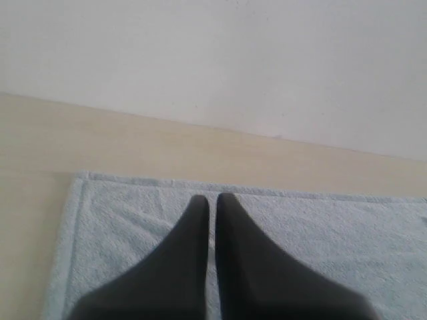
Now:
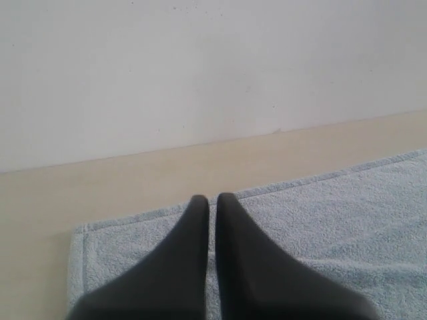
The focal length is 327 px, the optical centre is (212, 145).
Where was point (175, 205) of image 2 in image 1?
[169, 179]
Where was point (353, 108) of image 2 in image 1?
[352, 138]
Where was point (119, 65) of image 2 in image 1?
[156, 33]
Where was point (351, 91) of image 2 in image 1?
[356, 123]
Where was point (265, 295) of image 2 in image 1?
on the gripper
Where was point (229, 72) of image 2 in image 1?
[254, 71]
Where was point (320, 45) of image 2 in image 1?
[344, 74]
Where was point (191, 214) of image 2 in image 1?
on the gripper
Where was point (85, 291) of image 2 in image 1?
[75, 232]
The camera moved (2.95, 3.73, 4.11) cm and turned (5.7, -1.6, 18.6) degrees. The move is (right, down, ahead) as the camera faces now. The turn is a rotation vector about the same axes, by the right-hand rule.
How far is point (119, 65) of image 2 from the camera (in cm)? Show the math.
Same point in image 1: (156, 33)
Lens distortion: small
Corrected for the turn = (156, 33) rotated by (-5.7, 1.6, -18.6) degrees = (140, 89)
Disparity in y = 89 − 65 = 24 px
Pixels from centre = 89 − 145 = -56 px
Depth = (focal length × move down − pixels from centre × move ahead) ÷ disparity = (327 × 3.73 − (-56) × 4.11) ÷ 24 = (1219.71 − (-230.16)) ÷ 24 = 1449.87 ÷ 24 = 60.4 cm
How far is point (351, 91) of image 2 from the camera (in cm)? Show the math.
Same point in image 1: (356, 123)
Lens distortion: small
Corrected for the turn = (356, 123) rotated by (-5.7, 1.6, -18.6) degrees = (356, 109)
Disparity in y = 109 − 91 = 18 px
Pixels from centre = 109 − 145 = -36 px
Depth = (focal length × move down − pixels from centre × move ahead) ÷ disparity = (327 × 3.73 − (-36) × 4.11) ÷ 18 = (1219.71 − (-147.96)) ÷ 18 = 1367.67 ÷ 18 = 76.0 cm
